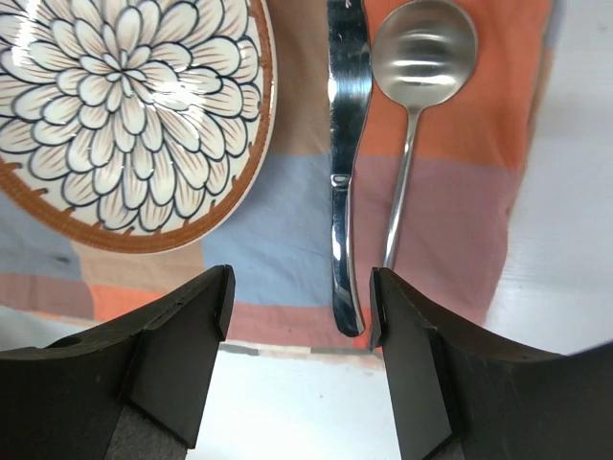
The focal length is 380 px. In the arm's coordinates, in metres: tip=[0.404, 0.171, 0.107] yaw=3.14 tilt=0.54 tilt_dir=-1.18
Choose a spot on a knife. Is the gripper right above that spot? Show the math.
Knife: pixel (345, 172)
Spot straight below the gripper: (336, 211)
Error right in the image ~ 0.004 m
Error up in the image ~ 0.023 m
Image right, in the arm's axes = (cos(yaw), sin(yaw)) = (cos(3.14), sin(3.14)) = (-1.000, 0.002)
Image up, in the arm's axes = (-sin(yaw), cos(yaw)) = (-0.002, -1.000)
Move = error right * image right + error up * image up = 0.004 * (-1.000, 0.002) + 0.023 * (-0.002, -1.000) = (-0.004, -0.023) m
Target = tip + move = (0.404, 0.171) + (-0.004, -0.023) = (0.400, 0.148) m
Distance to move = sqrt((-0.004)**2 + (-0.023)**2) = 0.023 m
Lined up (within 0.02 m)? 0.023 >= 0.02, so no
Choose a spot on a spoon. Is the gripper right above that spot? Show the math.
Spoon: pixel (421, 49)
Spot straight below the gripper: (336, 211)
Error right in the image ~ 0.040 m
Error up in the image ~ 0.086 m
Image right, in the arm's axes = (cos(yaw), sin(yaw)) = (cos(3.14), sin(3.14)) = (-1.000, 0.002)
Image up, in the arm's axes = (-sin(yaw), cos(yaw)) = (-0.002, -1.000)
Move = error right * image right + error up * image up = 0.040 * (-1.000, 0.002) + 0.086 * (-0.002, -1.000) = (-0.040, -0.086) m
Target = tip + move = (0.404, 0.171) + (-0.040, -0.086) = (0.364, 0.085) m
Distance to move = sqrt((-0.040)**2 + (-0.086)**2) = 0.095 m
Lined up (within 0.02 m)? 0.095 >= 0.02, so no
